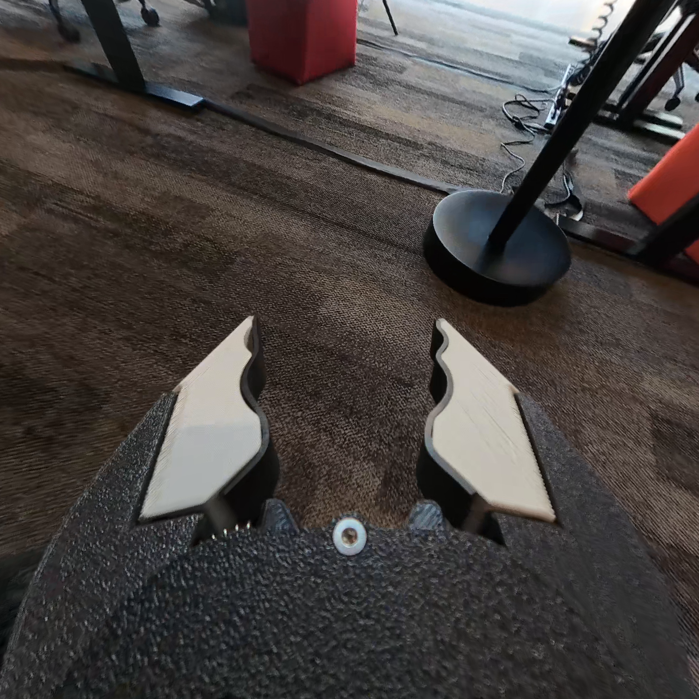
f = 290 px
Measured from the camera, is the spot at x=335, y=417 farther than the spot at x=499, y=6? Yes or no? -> No.
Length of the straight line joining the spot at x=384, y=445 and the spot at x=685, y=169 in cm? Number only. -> 125.2
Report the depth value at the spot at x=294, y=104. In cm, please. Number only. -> 116.7
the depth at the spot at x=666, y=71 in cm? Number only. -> 122.1
